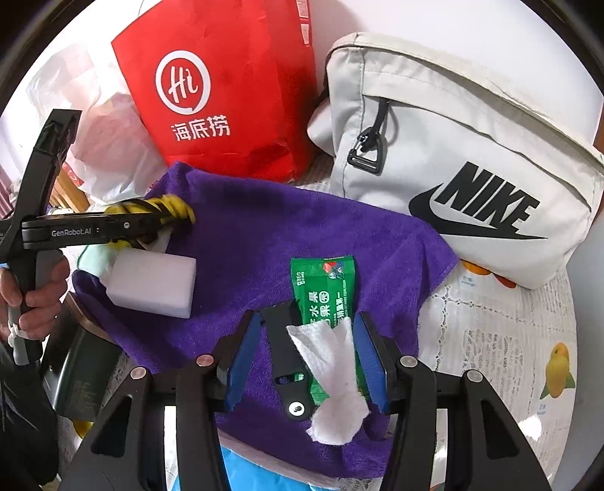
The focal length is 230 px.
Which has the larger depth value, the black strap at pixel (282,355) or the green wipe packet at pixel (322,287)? the green wipe packet
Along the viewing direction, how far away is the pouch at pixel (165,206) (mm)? 219 mm
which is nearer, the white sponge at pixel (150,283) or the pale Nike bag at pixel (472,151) the pale Nike bag
